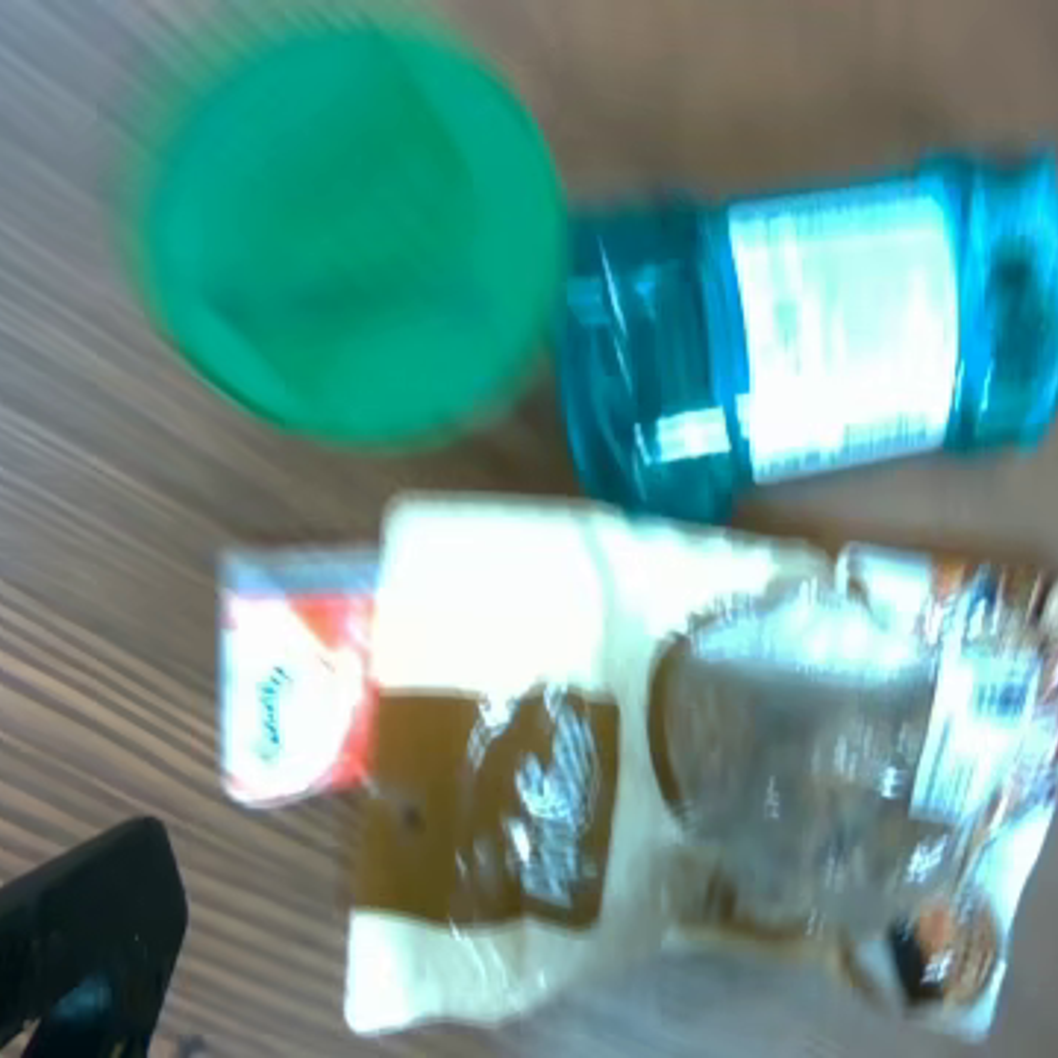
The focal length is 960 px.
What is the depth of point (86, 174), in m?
0.204
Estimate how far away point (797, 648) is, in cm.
27.3
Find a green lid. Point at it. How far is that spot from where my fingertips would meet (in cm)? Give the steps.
Where the fingertips would meet: pixel (654, 868), depth ≈ 9.5 cm
Green lid: pixel (345, 239), depth ≈ 14.8 cm
Forward = object depth − fingertip depth = 14.8 − 9.5 = 5.3 cm
Right of the fingertips ≈ -4.9 cm
Down from the fingertips ≈ -7.9 cm
Total distance = √(forward² + right² + down²) = √(5.3² + (-4.9)² + (-7.9)²) = 10.7 cm
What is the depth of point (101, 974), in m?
0.082
